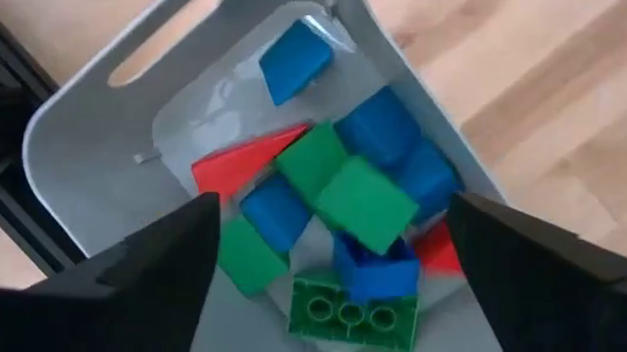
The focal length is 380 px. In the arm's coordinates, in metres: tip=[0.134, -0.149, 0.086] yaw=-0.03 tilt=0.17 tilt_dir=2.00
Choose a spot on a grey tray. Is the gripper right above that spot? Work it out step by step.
Grey tray: at (94, 130)
Going straight down, the gripper lands at: (329, 161)
Gap right in the image ≈ -0.102 m
Gap up in the image ≈ 0.015 m
Image right, in the arm's axes = (cos(yaw), sin(yaw)) = (cos(-0.03), sin(-0.03)) = (1.000, -0.030)
Image up, in the arm's axes = (-sin(yaw), cos(yaw)) = (0.030, 1.000)
Move = gap right × image right + gap up × image up = -0.102 × (1.000, -0.030) + 0.015 × (0.030, 1.000) = (-0.102, 0.018) m
Goal = tip + move = (0.134, -0.149) + (-0.102, 0.018) = (0.032, -0.131) m
Length of the move = √((-0.102)² + 0.018²) = 0.104 m
Lined up (within 0.02 m)? 0.104 ≥ 0.02, so no
